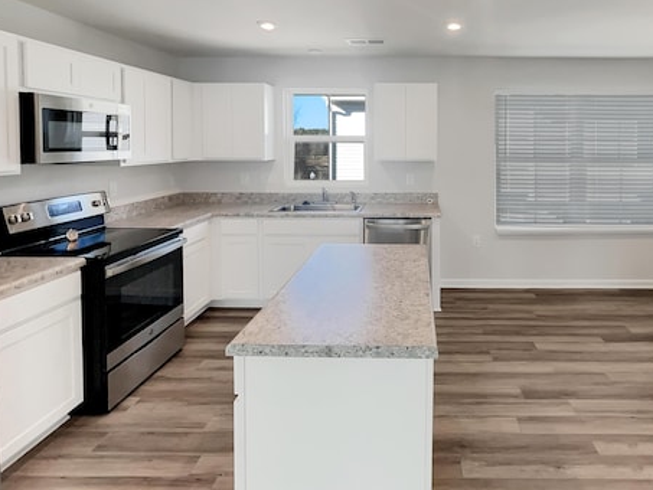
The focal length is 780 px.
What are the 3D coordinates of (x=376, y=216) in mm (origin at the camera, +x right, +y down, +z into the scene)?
(434, -240, 6689)

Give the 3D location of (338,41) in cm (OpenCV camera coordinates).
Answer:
(10, -167, 645)

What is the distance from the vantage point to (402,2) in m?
4.77

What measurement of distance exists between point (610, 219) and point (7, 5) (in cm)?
573

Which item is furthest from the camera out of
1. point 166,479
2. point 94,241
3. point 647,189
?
point 647,189

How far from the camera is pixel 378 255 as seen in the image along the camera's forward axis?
13.0 feet

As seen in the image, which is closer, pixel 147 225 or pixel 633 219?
pixel 147 225

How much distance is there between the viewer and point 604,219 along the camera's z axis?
7768 mm

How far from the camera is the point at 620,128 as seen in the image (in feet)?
25.2

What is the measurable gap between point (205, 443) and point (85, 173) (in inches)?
104

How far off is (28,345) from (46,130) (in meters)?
1.25

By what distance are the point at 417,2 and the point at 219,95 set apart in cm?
290

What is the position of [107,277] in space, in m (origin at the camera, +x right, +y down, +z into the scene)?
(-1.12, 0.17, 4.08)

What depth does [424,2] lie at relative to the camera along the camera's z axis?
4771 mm

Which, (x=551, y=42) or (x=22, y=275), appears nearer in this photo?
(x=22, y=275)

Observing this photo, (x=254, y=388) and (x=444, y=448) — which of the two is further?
(x=444, y=448)

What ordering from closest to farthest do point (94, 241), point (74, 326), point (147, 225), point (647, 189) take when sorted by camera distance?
point (74, 326), point (94, 241), point (147, 225), point (647, 189)

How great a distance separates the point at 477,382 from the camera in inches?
183

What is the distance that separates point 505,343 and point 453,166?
2.61m

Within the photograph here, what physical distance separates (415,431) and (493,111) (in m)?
5.99

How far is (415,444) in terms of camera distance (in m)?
2.18

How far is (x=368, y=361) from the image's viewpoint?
216 cm

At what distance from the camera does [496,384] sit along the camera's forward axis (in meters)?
4.62
